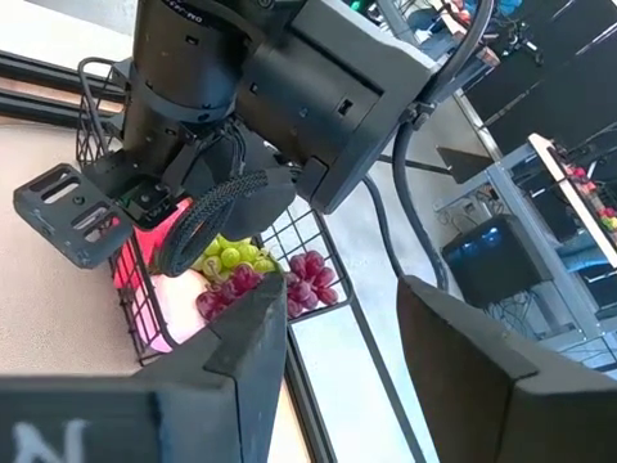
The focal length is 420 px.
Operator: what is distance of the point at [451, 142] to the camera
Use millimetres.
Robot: 4211
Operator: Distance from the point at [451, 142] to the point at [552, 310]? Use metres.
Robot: 1.962
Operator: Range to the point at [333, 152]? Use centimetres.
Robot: 18.9
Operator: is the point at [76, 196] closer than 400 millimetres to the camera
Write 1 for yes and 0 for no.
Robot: 1
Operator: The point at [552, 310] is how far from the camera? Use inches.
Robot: 115.1
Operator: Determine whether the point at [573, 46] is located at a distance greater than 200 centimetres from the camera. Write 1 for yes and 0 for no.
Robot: 1
